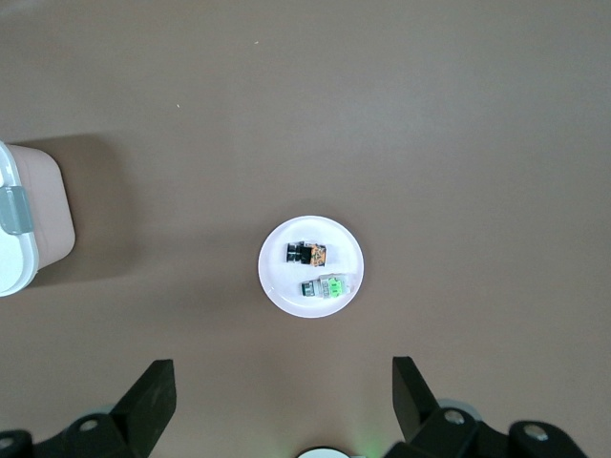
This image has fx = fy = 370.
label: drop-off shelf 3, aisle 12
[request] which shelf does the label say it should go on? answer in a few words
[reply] shelf 3
[request] Could you figure out which of the spot at 548,206 and the spot at 17,165 is farther away?
[reply] spot at 548,206
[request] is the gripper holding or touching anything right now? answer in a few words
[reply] no, nothing
[request] Between the spot at 173,404 and the spot at 486,176, which is further from where the shot was taken?
[reply] spot at 486,176
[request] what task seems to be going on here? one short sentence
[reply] the robot seems to be moving small items onto or off a plate.
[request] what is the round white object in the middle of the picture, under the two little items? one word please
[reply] plate
